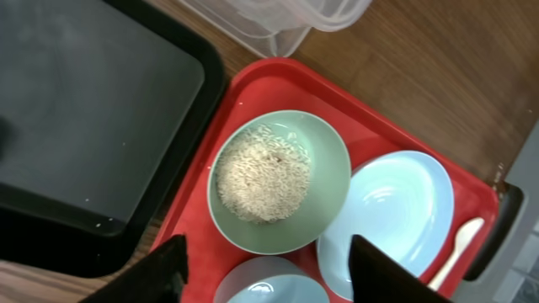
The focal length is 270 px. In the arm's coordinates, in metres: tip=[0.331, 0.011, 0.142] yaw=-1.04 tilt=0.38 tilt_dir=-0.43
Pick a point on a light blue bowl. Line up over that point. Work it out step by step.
Light blue bowl: at (397, 209)
Where the gripper would land: (213, 151)
Error right in the image ~ 0.209 m
Error up in the image ~ -0.083 m
Image right, in the arm's axes = (cos(yaw), sin(yaw)) = (cos(-1.04), sin(-1.04)) = (0.506, -0.862)
Image up, in the arm's axes = (-sin(yaw), cos(yaw)) = (0.862, 0.506)
Move = error right * image right + error up * image up = 0.209 * (0.506, -0.862) + (-0.083) * (0.862, 0.506) = (0.034, -0.222) m
Target = tip + move = (0.331, 0.011) + (0.034, -0.222) = (0.365, -0.211) m
Distance to move = sqrt(0.034**2 + (-0.222)**2) = 0.225 m
Lined up before moving (within 0.02 m)? 0.225 >= 0.02, so no
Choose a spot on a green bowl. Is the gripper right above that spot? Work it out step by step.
Green bowl: at (275, 238)
Where the gripper would land: (213, 151)
Error right in the image ~ 0.048 m
Error up in the image ~ -0.077 m
Image right, in the arm's axes = (cos(yaw), sin(yaw)) = (cos(-1.04), sin(-1.04)) = (0.506, -0.862)
Image up, in the arm's axes = (-sin(yaw), cos(yaw)) = (0.862, 0.506)
Move = error right * image right + error up * image up = 0.048 * (0.506, -0.862) + (-0.077) * (0.862, 0.506) = (-0.042, -0.080) m
Target = tip + move = (0.331, 0.011) + (-0.042, -0.080) = (0.289, -0.069) m
Distance to move = sqrt((-0.042)**2 + (-0.080)**2) = 0.090 m
Lined up (within 0.02 m)? 0.090 >= 0.02, so no
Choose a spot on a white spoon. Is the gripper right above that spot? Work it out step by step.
White spoon: at (468, 230)
Where the gripper would land: (213, 151)
Error right in the image ~ 0.333 m
Error up in the image ~ -0.130 m
Image right, in the arm's axes = (cos(yaw), sin(yaw)) = (cos(-1.04), sin(-1.04)) = (0.506, -0.862)
Image up, in the arm's axes = (-sin(yaw), cos(yaw)) = (0.862, 0.506)
Move = error right * image right + error up * image up = 0.333 * (0.506, -0.862) + (-0.130) * (0.862, 0.506) = (0.056, -0.353) m
Target = tip + move = (0.331, 0.011) + (0.056, -0.353) = (0.387, -0.342) m
Distance to move = sqrt(0.056**2 + (-0.353)**2) = 0.357 m
Lined up (within 0.02 m)? 0.357 >= 0.02, so no
